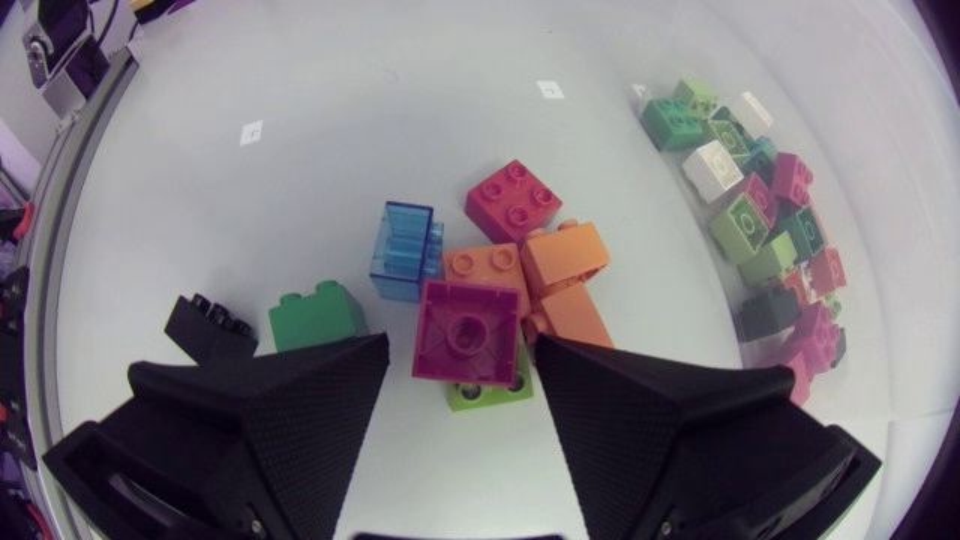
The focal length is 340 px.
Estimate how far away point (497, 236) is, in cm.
15.2
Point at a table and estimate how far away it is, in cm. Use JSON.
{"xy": [375, 90], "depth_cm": 19.5}
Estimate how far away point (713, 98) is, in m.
0.13
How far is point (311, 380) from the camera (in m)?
0.06
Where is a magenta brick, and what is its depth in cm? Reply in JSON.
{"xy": [467, 330], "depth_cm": 10.9}
